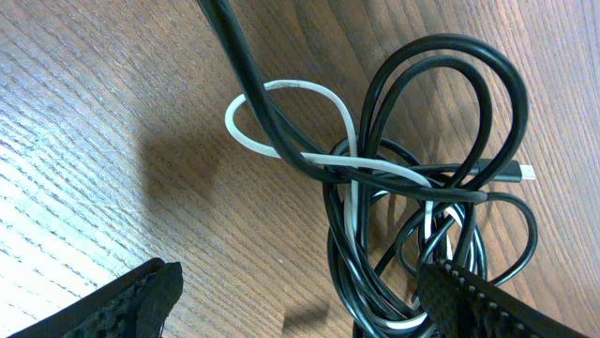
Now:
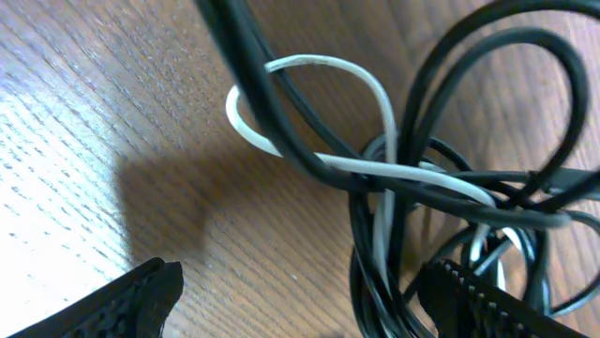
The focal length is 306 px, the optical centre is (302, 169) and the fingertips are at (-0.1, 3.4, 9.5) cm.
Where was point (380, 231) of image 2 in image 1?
[349, 214]
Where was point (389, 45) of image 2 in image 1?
[348, 67]
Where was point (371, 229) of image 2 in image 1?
[342, 214]
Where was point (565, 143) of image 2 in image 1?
[478, 142]
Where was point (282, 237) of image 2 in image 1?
[268, 227]
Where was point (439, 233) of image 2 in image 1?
[400, 219]
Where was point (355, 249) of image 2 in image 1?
[331, 229]
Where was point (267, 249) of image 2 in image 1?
[256, 237]
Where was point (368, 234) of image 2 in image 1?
[340, 217]
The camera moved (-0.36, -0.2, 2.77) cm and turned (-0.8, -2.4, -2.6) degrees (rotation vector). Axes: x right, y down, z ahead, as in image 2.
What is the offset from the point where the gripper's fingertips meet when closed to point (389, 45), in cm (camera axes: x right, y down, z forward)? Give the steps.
In image 1: (348, 67)
Lens distortion: small
Without the rotation = (348, 67) rotated by (0.8, 2.4, 2.6) degrees = (366, 64)
Parallax in x = 366 - 389 = -23 px
Pixels from centre = 366 - 302 = 64 px
Depth = (focal length × move right - pixels from centre × move ahead) / parallax = (306 × (-0.36) - 64 × 2.77) / (-23) = (-110.16 - 177.28) / (-23) = -287.44 / (-23) = 12.5 cm
Right of the camera = (x - centre x) × depth / focal length = (389 - 302) × 12.5 / 306 = 3.6 cm
Down from the camera = (y - centre y) × depth / focal length = (45 - 169) × 12.5 / 306 = -5.1 cm
From the fingertips = (right, down, depth) - fingertips = (3.6, -5.1, 12.5) - (-0.1, 3.4, 9.5) = (3.7, -8.5, 3.0) cm
Between the fingers? no
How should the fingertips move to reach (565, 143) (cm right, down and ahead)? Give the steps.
In image 1: (478, 142)
Lens distortion: small
Without the rotation = (478, 142) rotated by (0.8, 2.4, 2.6) degrees = (497, 145)
Parallax in x = 497 - 565 = -68 px
Pixels from centre = 497 - 302 = 195 px
Depth = (focal length × move right - pixels from centre × move ahead) / parallax = (306 × (-0.36) - 195 × 2.77) / (-68) = (-110.16 - 540.15) / (-68) = -650.31 / (-68) = 9.6 cm
Right of the camera ≈ 8.4 cm
Down from the camera ≈ -0.8 cm
From the fingertips = (right, down, depth) - fingertips = (8.4, -0.8, 9.6) - (-0.1, 3.4, 9.5) = (8.5, -4.2, 0.1) cm
Between the fingers? no
